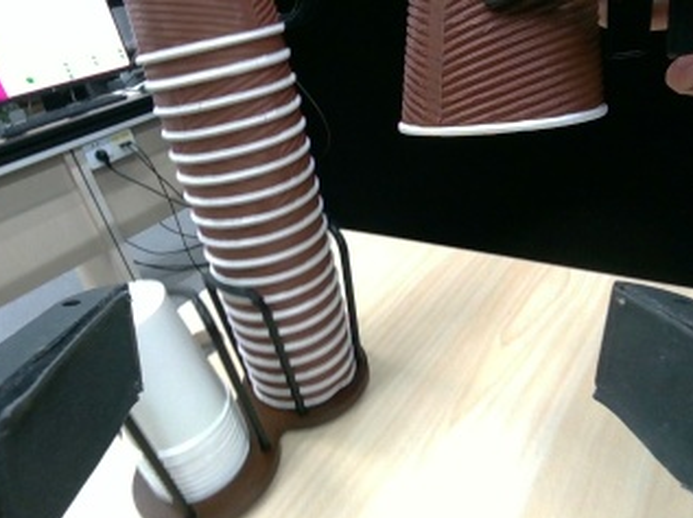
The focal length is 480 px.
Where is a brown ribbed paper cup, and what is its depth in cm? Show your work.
Location: (501, 64)
Endpoints: (405, 67), (600, 67)
Apparent size = 600 − 405 = 195 px
Real size ≈ 7.6 cm
Distance = focal length × real size ÷ apparent size = 480 × 7.6 ÷ 195 = 18.7 cm
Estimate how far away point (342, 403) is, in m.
0.359
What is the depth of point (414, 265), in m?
0.520
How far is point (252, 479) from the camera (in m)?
0.318
